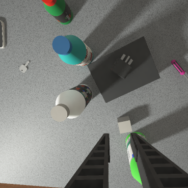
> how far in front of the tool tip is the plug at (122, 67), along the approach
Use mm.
196 mm
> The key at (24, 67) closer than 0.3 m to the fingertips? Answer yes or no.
no
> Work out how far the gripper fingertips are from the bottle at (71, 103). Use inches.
6.2 in
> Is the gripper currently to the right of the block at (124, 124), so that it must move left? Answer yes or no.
no
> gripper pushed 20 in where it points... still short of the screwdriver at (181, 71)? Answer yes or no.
no
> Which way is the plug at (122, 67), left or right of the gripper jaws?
right
